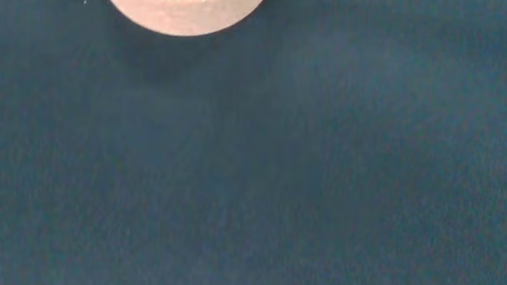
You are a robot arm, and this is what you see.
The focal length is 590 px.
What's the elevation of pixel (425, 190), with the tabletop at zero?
0.0 inches
